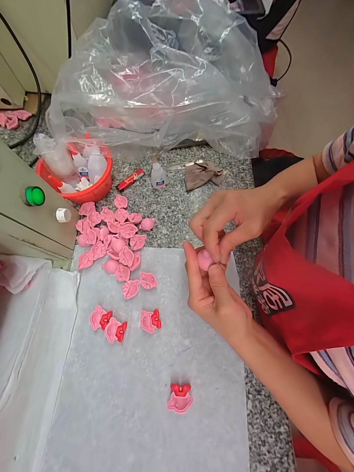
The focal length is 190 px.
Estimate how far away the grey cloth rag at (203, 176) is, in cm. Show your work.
Edges: (184, 176), (222, 176)
Actual size ≈ 8.8 cm
Apparent size = 222 - 184 = 38 px
Depth = focal length · actual size / apparent size = 190 · 8.8 / 38 = 44.0 cm
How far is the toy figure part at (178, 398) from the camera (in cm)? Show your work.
Edges: (178, 383), (179, 413)
Actual size ≈ 4.7 cm
Apparent size = √((179 - 178)² + (413 - 383)²) = 30 px
Depth = focal length · actual size / apparent size = 190 · 4.7 / 30 = 29.8 cm
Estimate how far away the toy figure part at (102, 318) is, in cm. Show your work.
Edges: (104, 309), (93, 330)
Actual size ≈ 4.1 cm
Apparent size = √((104 - 93)² + (330 - 309)²) = 24 px
Depth = focal length · actual size / apparent size = 190 · 4.1 / 24 = 32.5 cm
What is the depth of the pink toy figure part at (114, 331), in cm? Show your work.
Edges: (117, 320), (110, 343)
Actual size ≈ 4.0 cm
Apparent size = √((117 - 110)² + (343 - 320)²) = 24 px
Depth = focal length · actual size / apparent size = 190 · 4.0 / 24 = 31.7 cm
